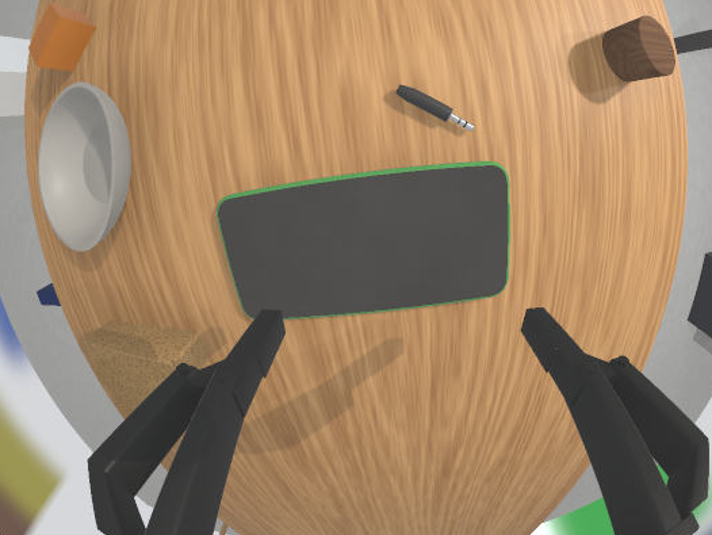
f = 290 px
How far is the plug at (431, 106) from where the picture was taken (m)? No need to be exact. Approx. 0.12 meters.
Can you tell how far the bowl at (83, 165) is from the camera (m)? No need to be exact. Approx. 0.15 meters.
Would you say the box at (141, 358) is behind the cylinder at (632, 53), depth-wise, from the camera's view? Return a boolean. True
What distance separates the phone at (370, 240) from the camera (m)? No need to be exact. Approx. 0.15 meters.
Quick check: how far is the spot at (386, 165) from the spot at (609, 125) (m)? No need to be exact. Approx. 0.15 meters.
